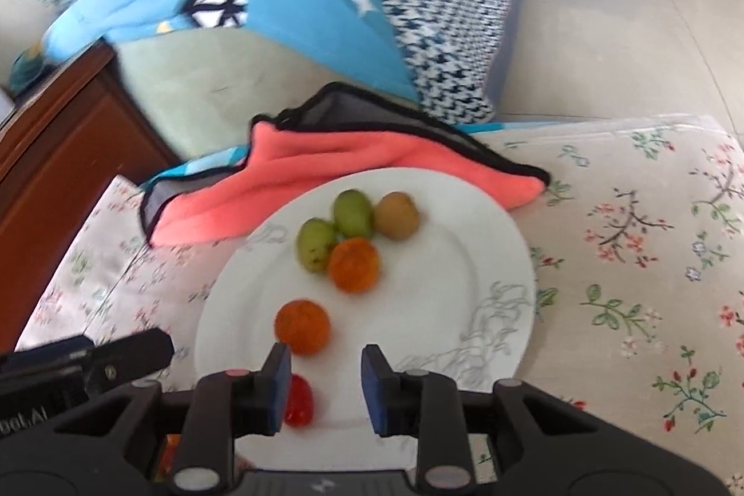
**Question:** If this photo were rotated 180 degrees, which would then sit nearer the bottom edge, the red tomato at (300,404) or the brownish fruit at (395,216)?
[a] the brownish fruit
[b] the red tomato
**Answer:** a

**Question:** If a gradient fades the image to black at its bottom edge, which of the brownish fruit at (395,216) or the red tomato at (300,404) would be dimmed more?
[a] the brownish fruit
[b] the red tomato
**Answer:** b

